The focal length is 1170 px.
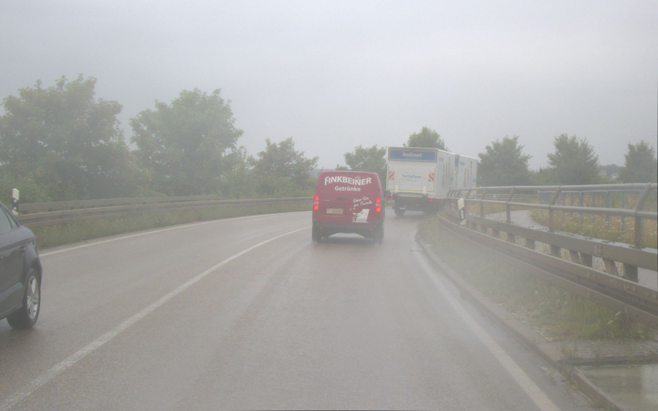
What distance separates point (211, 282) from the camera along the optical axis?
18671 mm

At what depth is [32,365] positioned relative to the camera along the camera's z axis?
33.0ft

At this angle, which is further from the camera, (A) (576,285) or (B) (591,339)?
(A) (576,285)

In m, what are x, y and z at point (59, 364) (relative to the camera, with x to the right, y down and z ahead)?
(-2.28, 1.39, 10.01)

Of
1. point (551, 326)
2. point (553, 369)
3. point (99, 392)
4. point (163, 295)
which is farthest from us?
point (163, 295)

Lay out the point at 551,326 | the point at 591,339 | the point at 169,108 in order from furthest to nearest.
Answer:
the point at 169,108 > the point at 551,326 > the point at 591,339

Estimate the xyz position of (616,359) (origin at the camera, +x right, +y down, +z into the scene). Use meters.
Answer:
(2.40, 1.30, 9.72)

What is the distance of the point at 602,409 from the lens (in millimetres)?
7950

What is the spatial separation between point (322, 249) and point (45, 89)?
17.6 m

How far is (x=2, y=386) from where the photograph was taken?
29.2ft

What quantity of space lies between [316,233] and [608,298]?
19.4m

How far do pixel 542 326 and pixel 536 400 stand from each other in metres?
3.92

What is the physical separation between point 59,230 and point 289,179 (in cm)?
4735

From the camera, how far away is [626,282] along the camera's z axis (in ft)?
37.0

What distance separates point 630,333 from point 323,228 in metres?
21.0

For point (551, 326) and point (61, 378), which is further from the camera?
point (551, 326)

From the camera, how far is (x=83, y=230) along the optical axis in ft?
94.4

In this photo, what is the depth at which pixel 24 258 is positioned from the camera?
443 inches

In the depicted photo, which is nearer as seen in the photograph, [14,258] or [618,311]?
[618,311]

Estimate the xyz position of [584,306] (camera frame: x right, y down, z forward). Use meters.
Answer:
(2.64, 1.07, 12.00)

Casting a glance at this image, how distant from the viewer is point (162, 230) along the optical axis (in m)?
36.0

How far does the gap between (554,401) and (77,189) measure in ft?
113

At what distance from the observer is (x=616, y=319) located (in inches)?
436
